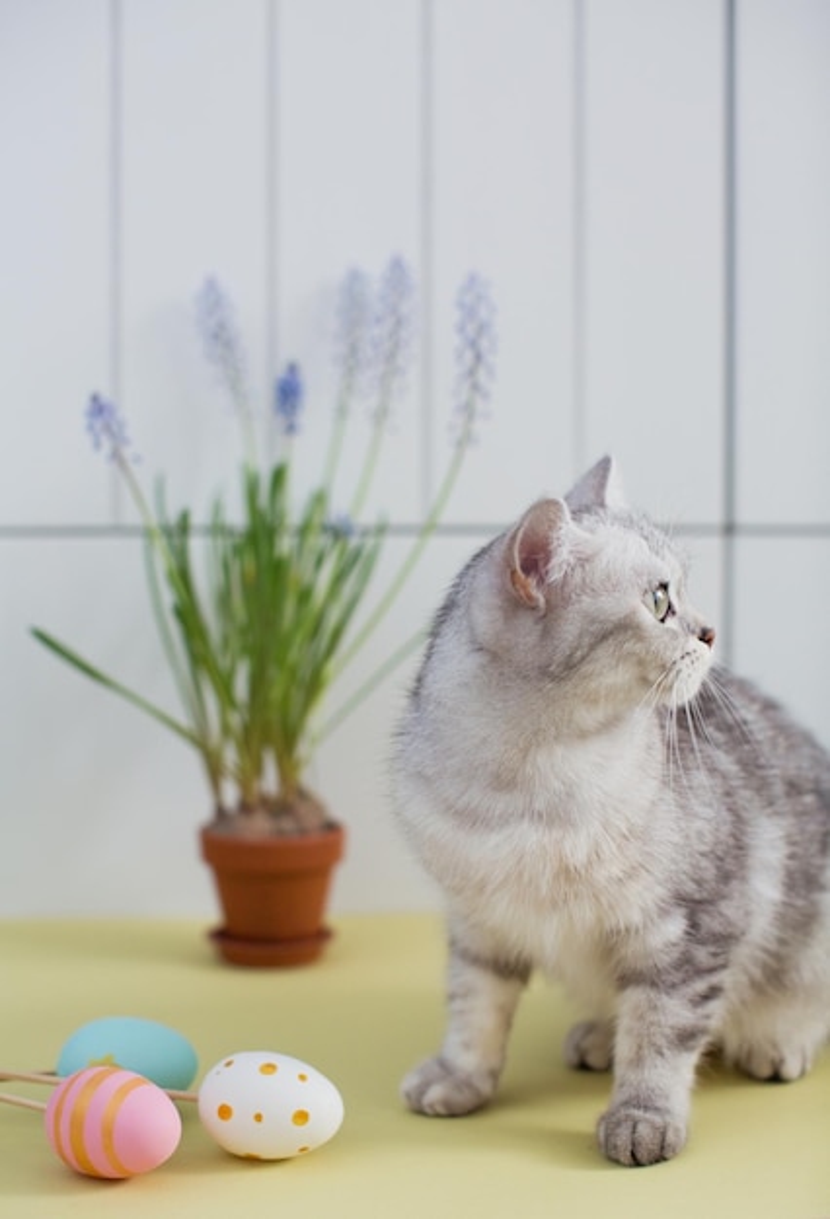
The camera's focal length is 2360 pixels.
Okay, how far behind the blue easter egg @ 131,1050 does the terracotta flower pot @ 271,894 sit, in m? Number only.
0.25
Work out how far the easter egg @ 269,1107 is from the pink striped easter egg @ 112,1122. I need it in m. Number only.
0.06
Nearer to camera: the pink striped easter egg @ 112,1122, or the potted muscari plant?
pink striped easter egg
